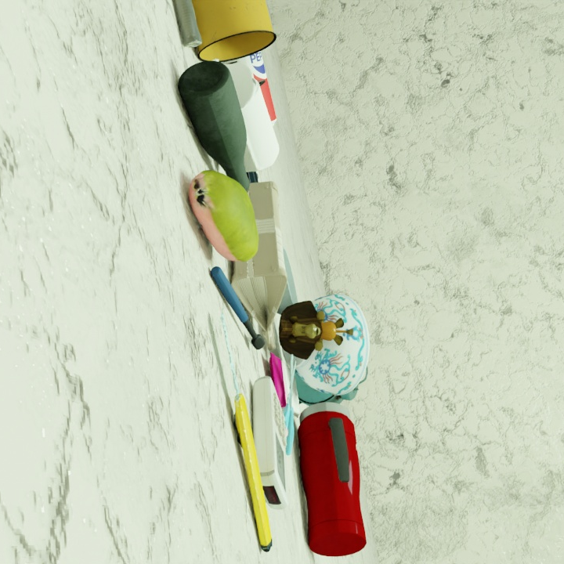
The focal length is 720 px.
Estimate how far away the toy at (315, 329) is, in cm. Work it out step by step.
Edges: (279, 330), (353, 331)
True size: about 9.5 cm
Size in the image = sqrt((353 - 279)^2 + (331 - 330)^2) = 74 px
Distance from the camera = focal length * true size / size in the image = 720 * 9.5 / 74 = 92.4 cm
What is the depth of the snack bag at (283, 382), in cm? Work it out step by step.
Edges: (279, 353), (284, 407)
True size: about 7.4 cm
Size in the image = sqrt((284 - 279)^2 + (407 - 353)^2) = 54 px
Distance from the camera = focal length * true size / size in the image = 720 * 7.4 / 54 = 98.7 cm
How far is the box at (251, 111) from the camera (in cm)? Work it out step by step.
Edges: (243, 57), (266, 169)
True size: about 13.3 cm
Size in the image = sqrt((266 - 243)^2 + (169 - 57)^2) = 114 px
Distance from the camera = focal length * true size / size in the image = 720 * 13.3 / 114 = 84.0 cm
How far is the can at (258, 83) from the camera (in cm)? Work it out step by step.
Edges: (249, 55), (272, 121)
True size: about 10.0 cm
Size in the image = sqrt((272 - 249)^2 + (121 - 55)^2) = 70 px
Distance from the camera = focal length * true size / size in the image = 720 * 10.0 / 70 = 102.9 cm
